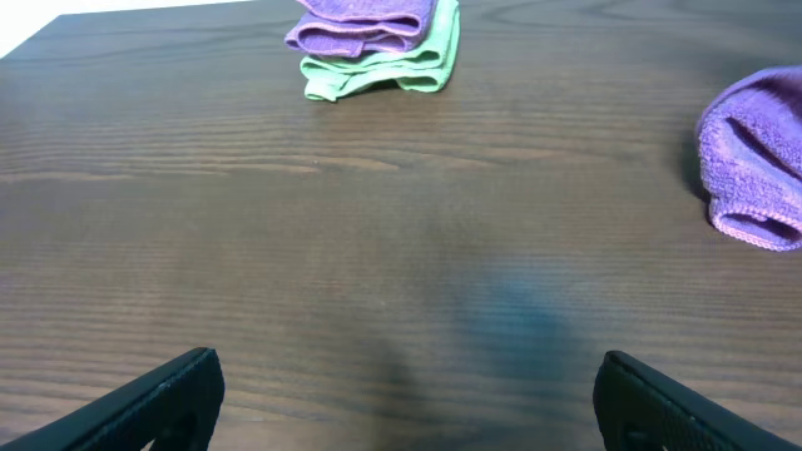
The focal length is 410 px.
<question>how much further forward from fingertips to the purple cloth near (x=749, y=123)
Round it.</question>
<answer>Close to 7 in.</answer>
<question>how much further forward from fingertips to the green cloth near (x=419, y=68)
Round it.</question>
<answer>Close to 12 in.</answer>
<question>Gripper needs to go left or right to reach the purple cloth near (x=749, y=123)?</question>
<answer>The answer is right.</answer>
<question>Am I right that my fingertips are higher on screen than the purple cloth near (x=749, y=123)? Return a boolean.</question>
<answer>False.</answer>
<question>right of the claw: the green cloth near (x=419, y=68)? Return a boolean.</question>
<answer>true</answer>
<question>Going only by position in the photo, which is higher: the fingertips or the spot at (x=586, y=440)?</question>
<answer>In the photo, the fingertips appear higher than the spot at (x=586, y=440).</answer>
